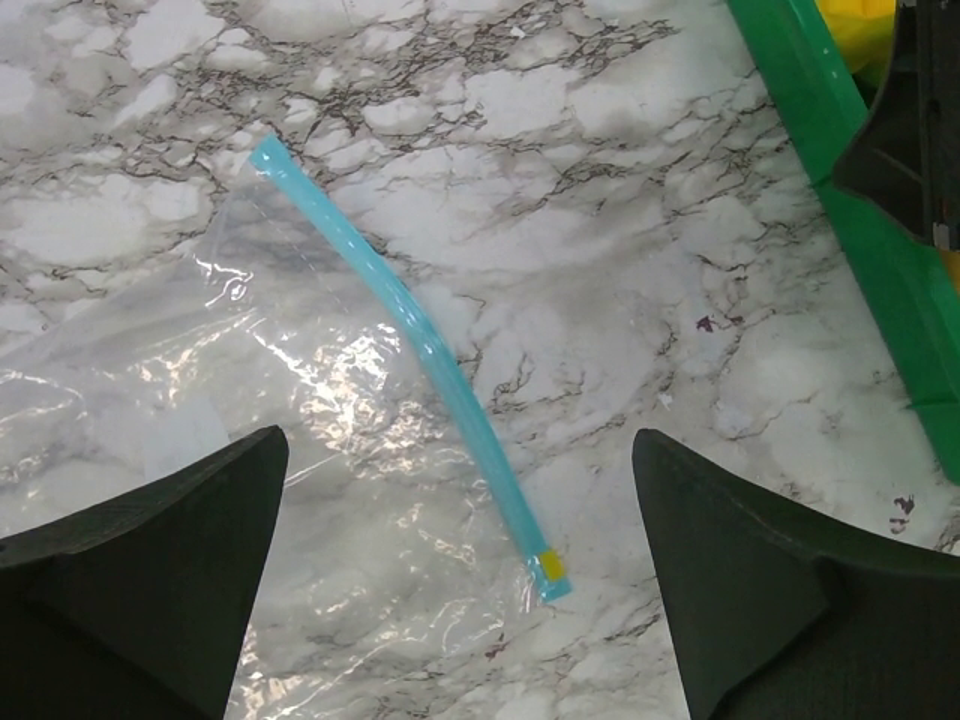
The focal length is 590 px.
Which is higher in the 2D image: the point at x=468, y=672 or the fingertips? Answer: the fingertips
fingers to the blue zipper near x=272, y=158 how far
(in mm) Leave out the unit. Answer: 182
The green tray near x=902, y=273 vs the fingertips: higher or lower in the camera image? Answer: higher
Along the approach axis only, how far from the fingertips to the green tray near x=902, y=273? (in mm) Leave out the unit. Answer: 117
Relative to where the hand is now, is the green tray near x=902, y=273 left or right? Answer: right
